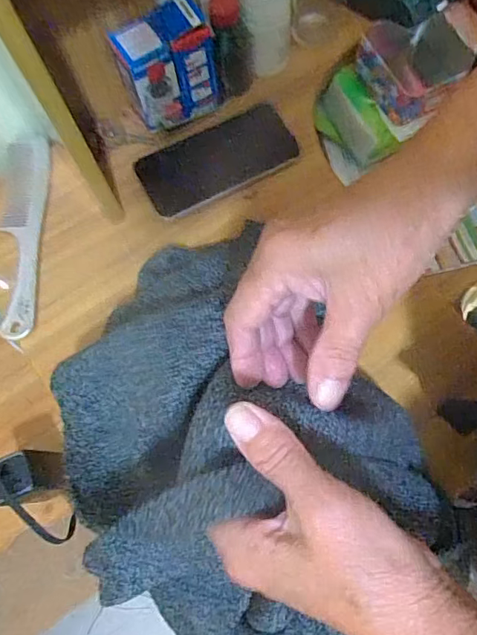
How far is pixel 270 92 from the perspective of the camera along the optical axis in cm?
55.3

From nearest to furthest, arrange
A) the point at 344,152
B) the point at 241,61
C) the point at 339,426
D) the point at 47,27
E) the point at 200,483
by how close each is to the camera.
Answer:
the point at 200,483
the point at 339,426
the point at 47,27
the point at 241,61
the point at 344,152

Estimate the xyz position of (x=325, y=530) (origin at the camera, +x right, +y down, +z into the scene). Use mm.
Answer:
(35, 86, 205)

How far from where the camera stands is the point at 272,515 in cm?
23.3

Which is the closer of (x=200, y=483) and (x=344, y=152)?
(x=200, y=483)

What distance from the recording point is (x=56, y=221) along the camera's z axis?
1.738 feet

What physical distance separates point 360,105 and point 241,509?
48.5cm

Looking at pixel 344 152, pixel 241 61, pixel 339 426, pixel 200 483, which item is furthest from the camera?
pixel 344 152

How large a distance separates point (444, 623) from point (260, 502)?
0.287 ft

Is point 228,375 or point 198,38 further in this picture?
point 198,38

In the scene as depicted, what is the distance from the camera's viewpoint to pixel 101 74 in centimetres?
51.4

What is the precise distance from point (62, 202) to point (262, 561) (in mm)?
432

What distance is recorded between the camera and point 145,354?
0.32 meters

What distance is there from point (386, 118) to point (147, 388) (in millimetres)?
437

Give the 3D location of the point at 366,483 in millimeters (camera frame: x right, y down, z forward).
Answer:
(72, 93, 286)

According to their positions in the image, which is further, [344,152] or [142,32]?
[344,152]

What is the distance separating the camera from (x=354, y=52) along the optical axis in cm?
57.1

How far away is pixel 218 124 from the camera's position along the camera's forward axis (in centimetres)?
54.3

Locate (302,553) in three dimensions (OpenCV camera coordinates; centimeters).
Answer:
(2.6, 9.7, 21.0)

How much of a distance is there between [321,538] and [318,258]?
120 millimetres

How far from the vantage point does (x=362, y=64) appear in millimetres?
569

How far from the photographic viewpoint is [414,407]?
441 mm

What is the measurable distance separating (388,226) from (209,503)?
0.491ft
